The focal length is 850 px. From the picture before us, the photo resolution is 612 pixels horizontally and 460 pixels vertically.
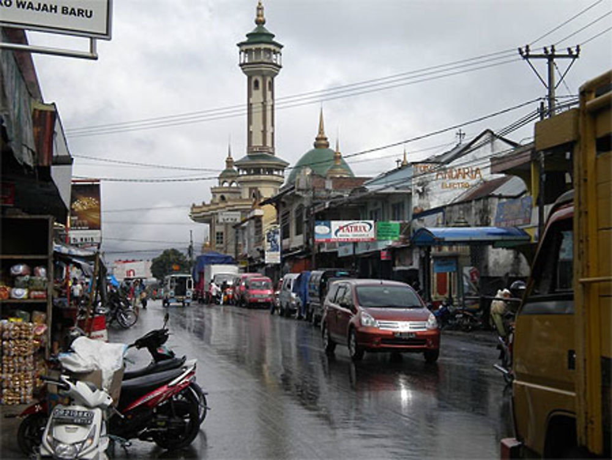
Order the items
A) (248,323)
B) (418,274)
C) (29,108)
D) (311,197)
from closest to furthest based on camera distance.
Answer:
(29,108), (248,323), (418,274), (311,197)

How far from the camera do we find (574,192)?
5.20 metres

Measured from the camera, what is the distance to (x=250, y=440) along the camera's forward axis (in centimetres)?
945

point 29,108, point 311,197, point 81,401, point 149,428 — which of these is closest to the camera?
point 81,401

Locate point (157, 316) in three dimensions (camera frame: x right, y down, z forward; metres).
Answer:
(-7.60, 4.42, 43.62)

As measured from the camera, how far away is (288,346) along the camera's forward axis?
72.8 ft

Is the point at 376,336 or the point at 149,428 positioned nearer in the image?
the point at 149,428

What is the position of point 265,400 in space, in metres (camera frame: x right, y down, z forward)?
(-0.58, 2.47, 12.34)

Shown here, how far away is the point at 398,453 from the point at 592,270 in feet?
13.9

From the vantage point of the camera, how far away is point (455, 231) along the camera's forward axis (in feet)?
96.8

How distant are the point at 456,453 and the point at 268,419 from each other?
2842mm

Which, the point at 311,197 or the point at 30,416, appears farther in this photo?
the point at 311,197

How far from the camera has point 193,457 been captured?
8.72m

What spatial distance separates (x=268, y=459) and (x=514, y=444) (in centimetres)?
303

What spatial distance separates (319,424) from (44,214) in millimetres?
9559

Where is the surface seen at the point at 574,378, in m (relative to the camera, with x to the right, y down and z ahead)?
(1.63, 0.90, 5.15)

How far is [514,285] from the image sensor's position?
35.1 ft

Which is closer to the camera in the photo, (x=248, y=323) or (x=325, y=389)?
(x=325, y=389)

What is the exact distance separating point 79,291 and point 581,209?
26759 mm

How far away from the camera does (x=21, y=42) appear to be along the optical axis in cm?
1069

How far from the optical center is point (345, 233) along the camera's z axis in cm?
4406

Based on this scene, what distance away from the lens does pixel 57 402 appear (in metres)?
8.20

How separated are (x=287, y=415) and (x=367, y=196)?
126ft
